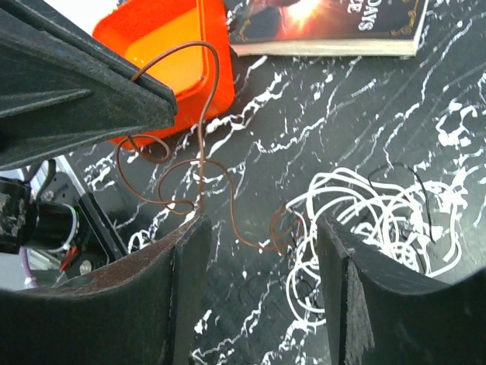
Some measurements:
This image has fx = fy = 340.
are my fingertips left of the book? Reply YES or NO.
YES
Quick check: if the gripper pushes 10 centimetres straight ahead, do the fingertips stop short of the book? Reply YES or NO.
YES
